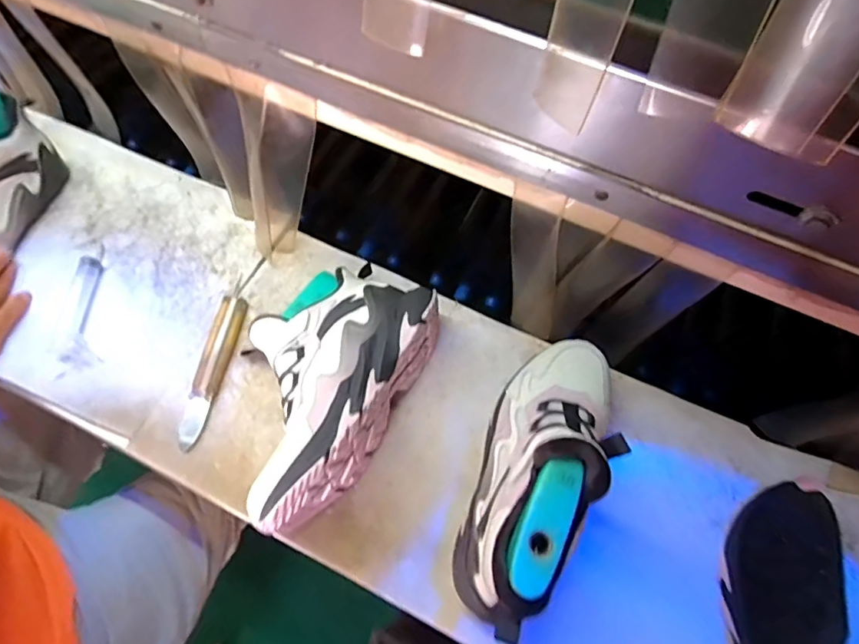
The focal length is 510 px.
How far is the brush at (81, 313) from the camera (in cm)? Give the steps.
Edges: (85, 255), (78, 366)
Physical size parallel to the image plane: about 11.9 cm
Apparent size = sqrt((85 - 78)^2 + (366 - 255)^2) = 111 px
Distance = focal length * physical size / apparent size = 510 * 11.9 / 111 = 54.7 cm
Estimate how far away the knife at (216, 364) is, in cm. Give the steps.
Edges: (238, 296), (182, 451)
Physical size parallel to the image plane: about 17.2 cm
Apparent size = sqrt((238 - 182)^2 + (451 - 296)^2) = 165 px
Distance = focal length * physical size / apparent size = 510 * 17.2 / 165 = 53.2 cm
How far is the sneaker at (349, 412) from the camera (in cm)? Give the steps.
Edges: (398, 287), (259, 531)
Physical size parallel to the image plane: about 26.8 cm
Apparent size = sqrt((398 - 259)^2 + (531 - 287)^2) = 281 px
Distance = focal length * physical size / apparent size = 510 * 26.8 / 281 = 48.6 cm
